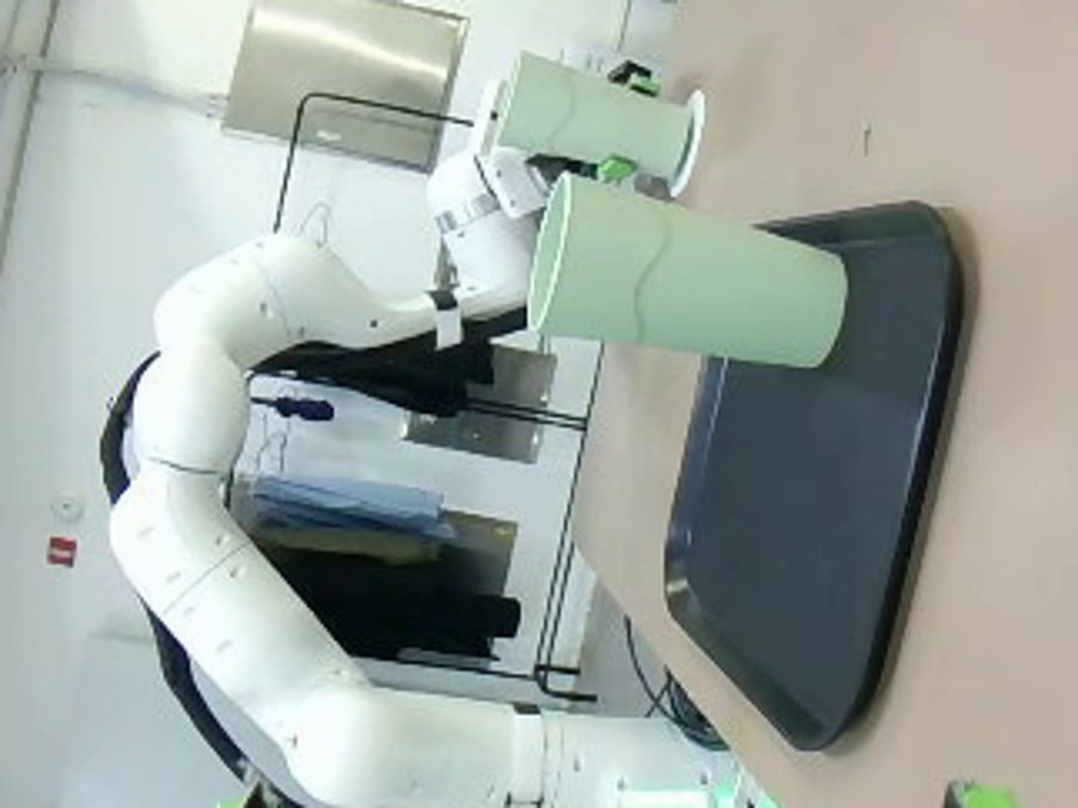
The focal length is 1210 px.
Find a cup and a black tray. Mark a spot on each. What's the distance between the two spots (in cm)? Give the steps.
Cup: at (635, 268), depth ≈ 59.6 cm
Black tray: at (805, 475), depth ≈ 64.1 cm
Difference in the image plane ≈ 13.8 cm
Depth difference = 64.1 - 59.6 = 4.5 cm
Total distance = √(difference in the image plane² + depth difference²) = √(13.8² + 4.5²) = 14.5 cm
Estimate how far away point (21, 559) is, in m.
4.191
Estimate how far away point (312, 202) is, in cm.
423.1
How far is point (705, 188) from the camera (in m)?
0.947
